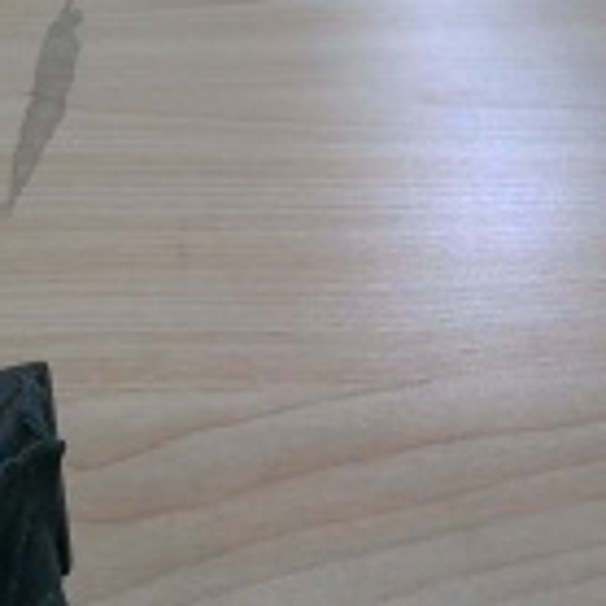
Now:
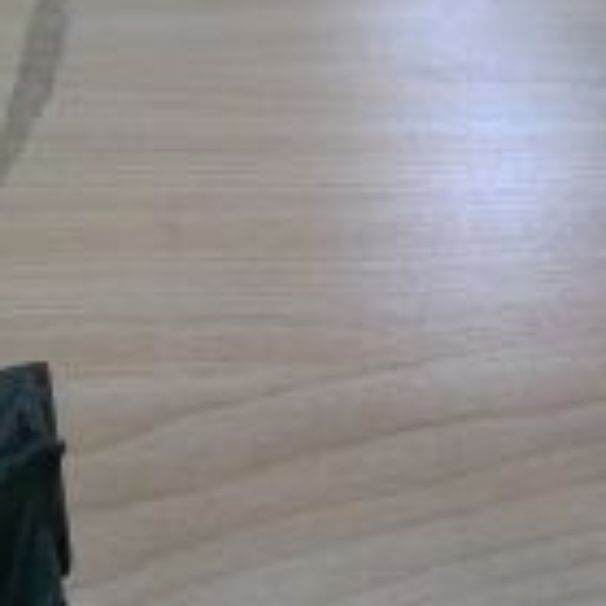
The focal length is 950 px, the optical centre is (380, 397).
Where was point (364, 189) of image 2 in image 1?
[369, 212]
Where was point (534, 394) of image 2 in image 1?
[537, 413]
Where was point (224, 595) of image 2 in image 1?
out of view
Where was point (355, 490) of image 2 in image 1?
[362, 506]
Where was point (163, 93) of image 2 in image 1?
[172, 117]
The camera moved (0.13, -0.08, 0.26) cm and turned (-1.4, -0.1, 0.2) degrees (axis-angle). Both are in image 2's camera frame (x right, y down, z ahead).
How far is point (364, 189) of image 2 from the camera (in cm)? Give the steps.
In image 1: (369, 212)
Lens distortion: small
Corrected for the turn = (369, 212) rotated by (1.4, 0.1, -0.2) degrees = (370, 188)
Disparity in x = 370 - 364 = 6 px, too small to triangulate
Depth ≈ 19.2 cm
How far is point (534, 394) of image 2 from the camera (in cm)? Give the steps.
In image 1: (537, 413)
Lens distortion: small
Corrected for the turn = (537, 413) rotated by (1.4, 0.1, -0.2) degrees = (539, 389)
Disparity in x = 539 - 534 = 5 px, too small to triangulate
Depth ≈ 15.8 cm
